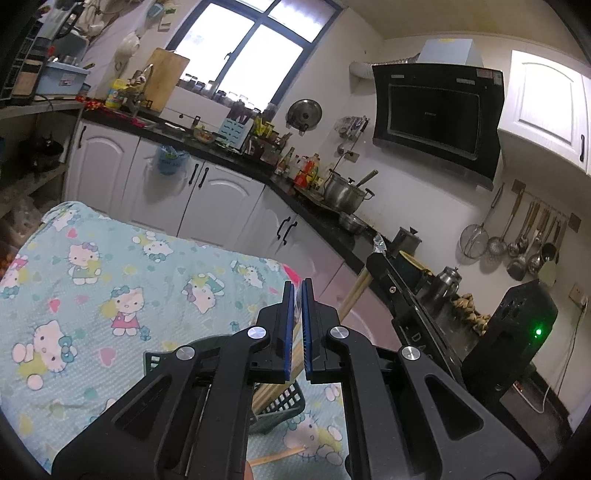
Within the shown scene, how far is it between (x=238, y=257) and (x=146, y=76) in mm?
1354

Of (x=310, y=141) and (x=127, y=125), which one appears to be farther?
(x=310, y=141)

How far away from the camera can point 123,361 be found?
0.734 ft

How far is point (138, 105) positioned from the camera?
43.27 inches

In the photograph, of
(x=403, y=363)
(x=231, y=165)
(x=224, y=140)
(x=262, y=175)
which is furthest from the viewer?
(x=224, y=140)

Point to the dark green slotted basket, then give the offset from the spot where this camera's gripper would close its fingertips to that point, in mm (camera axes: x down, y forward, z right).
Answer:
(286,404), offset (184, 103, -10)

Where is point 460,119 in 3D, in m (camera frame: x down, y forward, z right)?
(-0.577, 0.802, 0.826)

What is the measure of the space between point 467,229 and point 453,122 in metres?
0.55

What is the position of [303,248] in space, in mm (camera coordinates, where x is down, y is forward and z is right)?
(55, 969, 38)

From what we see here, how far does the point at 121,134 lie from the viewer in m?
0.87

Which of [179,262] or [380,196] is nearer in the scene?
[179,262]

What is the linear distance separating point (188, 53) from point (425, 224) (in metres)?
2.12

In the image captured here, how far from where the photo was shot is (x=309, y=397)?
0.34 meters

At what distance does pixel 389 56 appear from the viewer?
1.58m

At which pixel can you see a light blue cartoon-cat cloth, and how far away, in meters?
[110,280], 0.328 meters

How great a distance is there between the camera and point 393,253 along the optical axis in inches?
41.20

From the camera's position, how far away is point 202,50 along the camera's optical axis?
4.214 feet

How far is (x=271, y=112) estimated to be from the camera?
5.661 feet

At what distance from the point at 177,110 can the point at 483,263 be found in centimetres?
216.3
